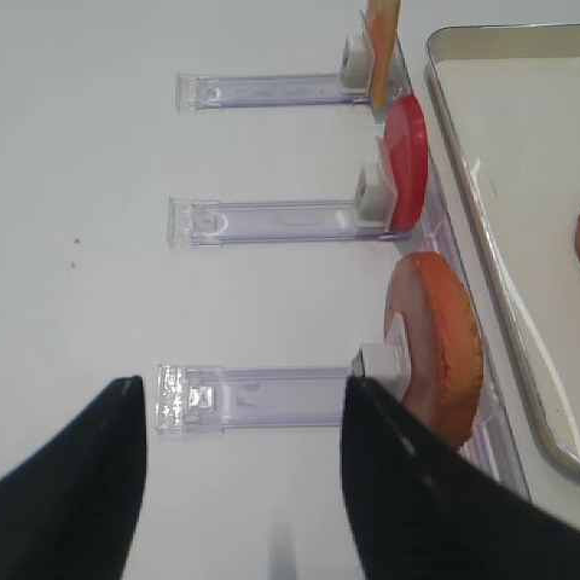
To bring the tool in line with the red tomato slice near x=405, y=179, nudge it right.
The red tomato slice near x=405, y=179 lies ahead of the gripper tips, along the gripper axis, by 24 cm.
